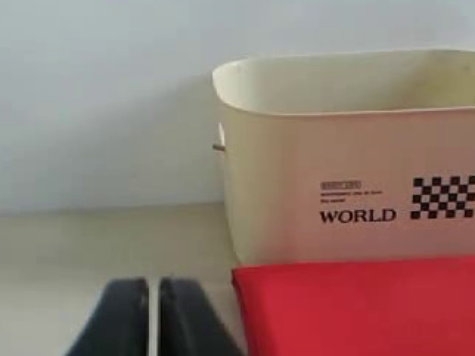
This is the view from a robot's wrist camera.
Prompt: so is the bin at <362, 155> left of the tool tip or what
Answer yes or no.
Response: no

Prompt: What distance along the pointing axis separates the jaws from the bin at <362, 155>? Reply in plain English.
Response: 38.9 centimetres more.

